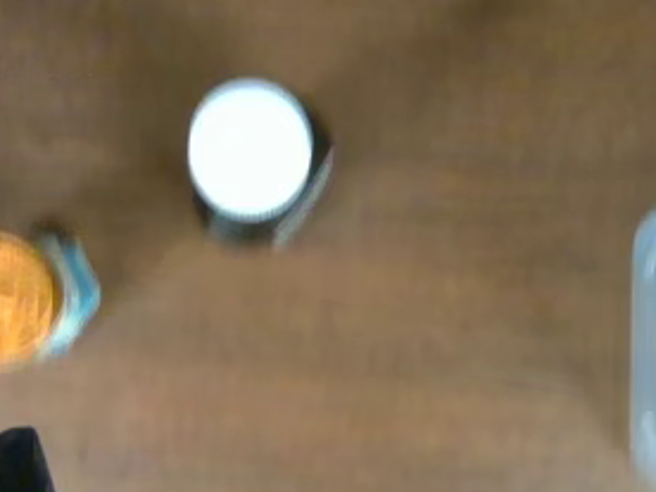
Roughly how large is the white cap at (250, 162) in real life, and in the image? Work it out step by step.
Physical span ≈ 3.5 cm
Opposite edges: (250, 79), (250, 219)
Span in pixels = 219 − 79 = 140 px
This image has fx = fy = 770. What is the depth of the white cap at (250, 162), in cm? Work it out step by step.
Distance from the camera = focal length × physical span / span in pixels = 770 × 3.5 / 140 = 19.2 cm
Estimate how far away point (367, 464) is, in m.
0.296
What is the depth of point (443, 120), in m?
0.312
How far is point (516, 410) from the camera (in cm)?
30.6
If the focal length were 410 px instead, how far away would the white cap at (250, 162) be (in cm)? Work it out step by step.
Distance from the camera = focal length × physical span / span in pixels = 410 × 3.5 / 140 = 10.2 cm
